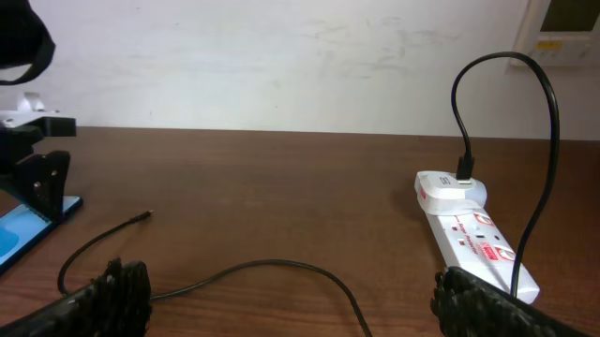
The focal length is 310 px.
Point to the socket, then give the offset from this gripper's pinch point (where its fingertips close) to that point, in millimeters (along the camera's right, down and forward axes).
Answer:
(473,233), offset (189, 36, 229)

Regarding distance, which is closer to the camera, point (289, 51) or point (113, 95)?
point (289, 51)

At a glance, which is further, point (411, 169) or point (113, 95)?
point (113, 95)

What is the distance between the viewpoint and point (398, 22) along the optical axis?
523 mm

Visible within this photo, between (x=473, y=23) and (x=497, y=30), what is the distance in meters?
0.043

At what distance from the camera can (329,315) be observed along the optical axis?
269 mm

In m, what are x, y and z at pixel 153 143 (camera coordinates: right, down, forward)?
(-0.277, -0.046, 0.583)

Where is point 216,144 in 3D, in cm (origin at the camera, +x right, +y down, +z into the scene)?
(-15.4, -4.3, 57.9)

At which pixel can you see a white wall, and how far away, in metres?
(280, 56), 0.564 metres

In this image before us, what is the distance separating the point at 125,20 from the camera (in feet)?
1.808

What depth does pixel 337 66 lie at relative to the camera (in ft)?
1.856

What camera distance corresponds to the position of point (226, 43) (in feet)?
1.831

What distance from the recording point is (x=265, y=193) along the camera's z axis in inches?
17.24

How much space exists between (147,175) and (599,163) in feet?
2.469

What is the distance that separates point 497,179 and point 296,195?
0.314 metres

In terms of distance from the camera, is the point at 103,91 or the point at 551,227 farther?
the point at 103,91

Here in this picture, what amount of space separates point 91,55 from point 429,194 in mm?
652

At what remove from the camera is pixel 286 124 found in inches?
24.73

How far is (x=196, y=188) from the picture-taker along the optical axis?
448 mm
